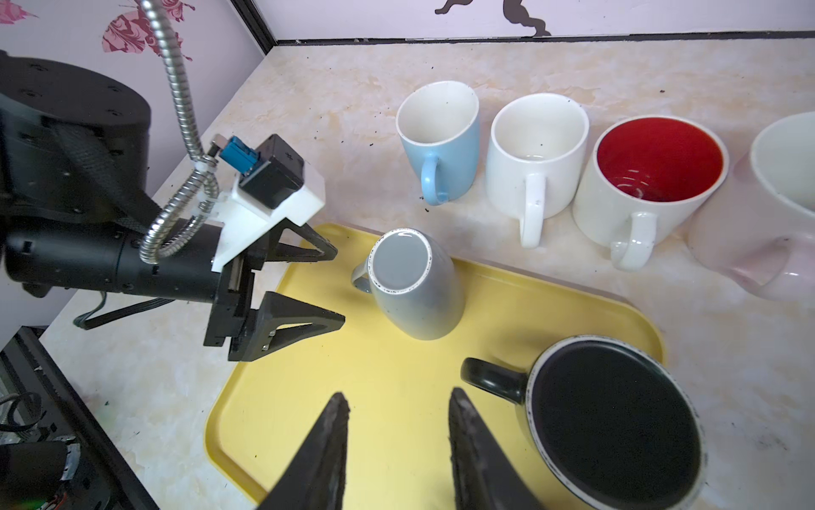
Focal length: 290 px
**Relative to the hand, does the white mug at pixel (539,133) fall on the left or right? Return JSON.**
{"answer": "right"}

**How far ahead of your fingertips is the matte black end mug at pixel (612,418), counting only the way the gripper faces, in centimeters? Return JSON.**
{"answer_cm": 3.6}

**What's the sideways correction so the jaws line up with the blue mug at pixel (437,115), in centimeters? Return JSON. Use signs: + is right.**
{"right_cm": 4.2}

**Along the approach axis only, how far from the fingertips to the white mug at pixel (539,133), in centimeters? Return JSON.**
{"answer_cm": 25.1}

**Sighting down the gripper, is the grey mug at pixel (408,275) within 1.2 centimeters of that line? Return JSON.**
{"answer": false}

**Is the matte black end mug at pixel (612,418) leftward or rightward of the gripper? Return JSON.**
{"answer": "right"}

